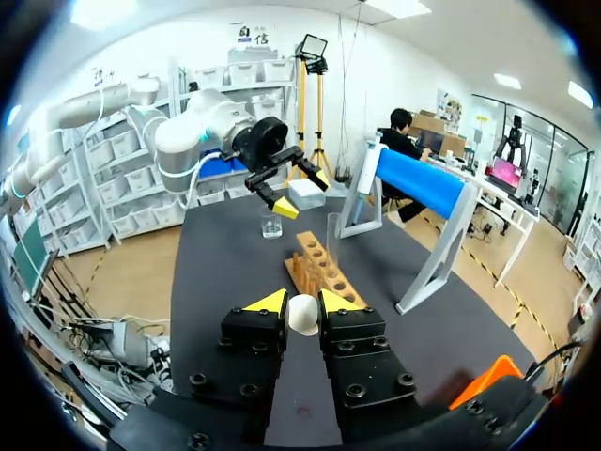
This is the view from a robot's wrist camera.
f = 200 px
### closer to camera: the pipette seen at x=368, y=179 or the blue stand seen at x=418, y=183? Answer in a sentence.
Depth-wise, of the pipette seen at x=368, y=179 and the blue stand seen at x=418, y=183, the nearer is the blue stand.

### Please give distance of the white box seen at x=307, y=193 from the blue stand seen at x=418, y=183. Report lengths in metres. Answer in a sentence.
The distance from the white box seen at x=307, y=193 to the blue stand seen at x=418, y=183 is 0.411m.

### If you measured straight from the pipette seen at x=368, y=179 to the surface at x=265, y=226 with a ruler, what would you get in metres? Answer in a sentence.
The estimated distance from the surface at x=265, y=226 to the pipette seen at x=368, y=179 is 0.302m.

